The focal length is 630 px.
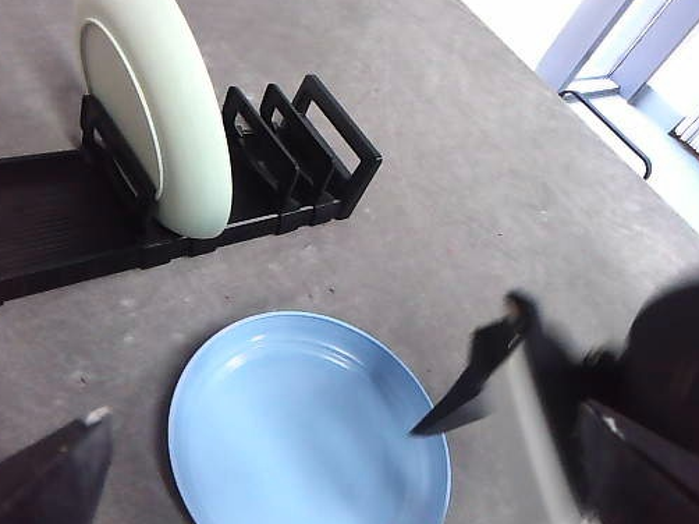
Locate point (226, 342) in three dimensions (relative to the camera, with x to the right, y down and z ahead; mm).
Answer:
(-87, 57, 444)

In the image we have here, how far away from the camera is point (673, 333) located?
23.0 cm

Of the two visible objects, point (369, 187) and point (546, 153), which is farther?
point (546, 153)

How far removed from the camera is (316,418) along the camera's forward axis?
0.456 m

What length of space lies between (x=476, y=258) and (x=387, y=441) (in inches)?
10.50

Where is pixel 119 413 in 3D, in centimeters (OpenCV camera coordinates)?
(-14.9, 9.8, 40.7)

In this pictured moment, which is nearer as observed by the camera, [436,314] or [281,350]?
[281,350]

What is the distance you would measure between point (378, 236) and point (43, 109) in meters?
0.321

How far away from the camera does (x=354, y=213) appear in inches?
25.04

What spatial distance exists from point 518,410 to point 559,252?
0.490 meters

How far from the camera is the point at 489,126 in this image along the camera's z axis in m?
0.873

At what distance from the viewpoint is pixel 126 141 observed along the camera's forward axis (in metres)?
0.447

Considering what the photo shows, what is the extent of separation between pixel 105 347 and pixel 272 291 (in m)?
0.144

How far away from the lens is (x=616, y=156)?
0.979 metres

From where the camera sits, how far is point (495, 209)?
744 mm

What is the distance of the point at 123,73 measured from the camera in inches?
15.22

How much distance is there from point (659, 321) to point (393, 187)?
18.46 inches

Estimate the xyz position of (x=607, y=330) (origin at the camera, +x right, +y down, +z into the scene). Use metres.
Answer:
(0.278, 0.075, 0.684)

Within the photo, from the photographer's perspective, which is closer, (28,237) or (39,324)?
(39,324)

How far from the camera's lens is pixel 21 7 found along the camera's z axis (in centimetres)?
62.6

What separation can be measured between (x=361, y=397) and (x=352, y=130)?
251 millimetres

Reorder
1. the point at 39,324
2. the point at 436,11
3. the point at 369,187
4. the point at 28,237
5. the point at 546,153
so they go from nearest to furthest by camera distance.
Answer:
the point at 39,324
the point at 28,237
the point at 369,187
the point at 546,153
the point at 436,11

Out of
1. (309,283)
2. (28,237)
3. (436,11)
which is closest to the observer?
(28,237)
